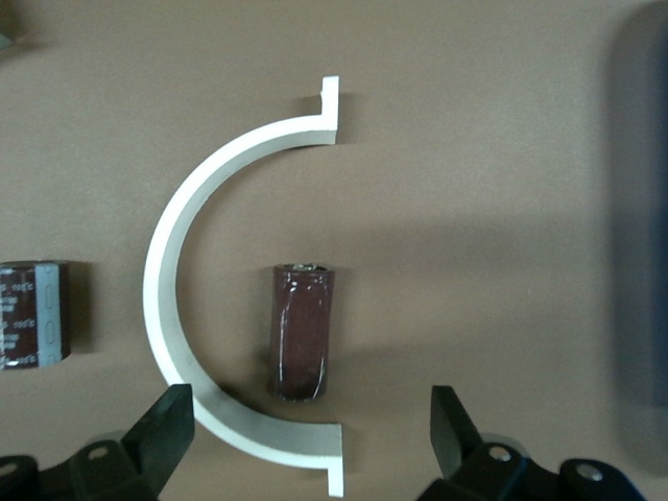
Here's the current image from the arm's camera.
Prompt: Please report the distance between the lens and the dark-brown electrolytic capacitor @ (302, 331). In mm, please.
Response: 184 millimeters.

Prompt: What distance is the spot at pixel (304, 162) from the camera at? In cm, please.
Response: 20 centimeters.

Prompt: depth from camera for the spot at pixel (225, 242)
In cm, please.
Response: 21 centimeters.

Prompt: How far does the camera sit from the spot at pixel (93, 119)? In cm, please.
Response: 20 centimeters.

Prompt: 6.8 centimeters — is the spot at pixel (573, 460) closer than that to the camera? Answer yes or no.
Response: No.

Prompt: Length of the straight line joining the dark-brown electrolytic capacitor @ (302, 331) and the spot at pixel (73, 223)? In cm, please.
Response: 13 centimeters.

